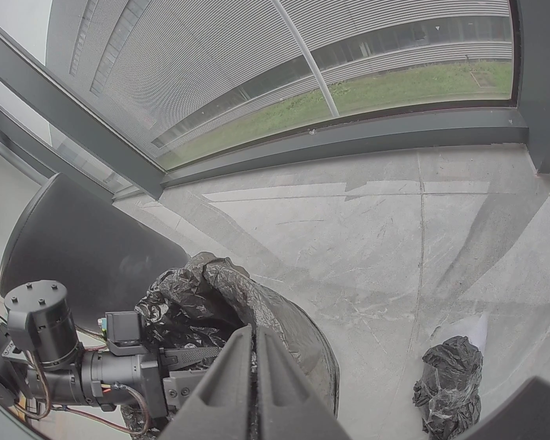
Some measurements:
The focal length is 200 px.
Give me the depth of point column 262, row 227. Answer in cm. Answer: 52.0
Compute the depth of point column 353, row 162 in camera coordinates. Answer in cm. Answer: 47.6
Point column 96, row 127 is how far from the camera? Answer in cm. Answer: 71.7
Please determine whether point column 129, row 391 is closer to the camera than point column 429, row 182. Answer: Yes.
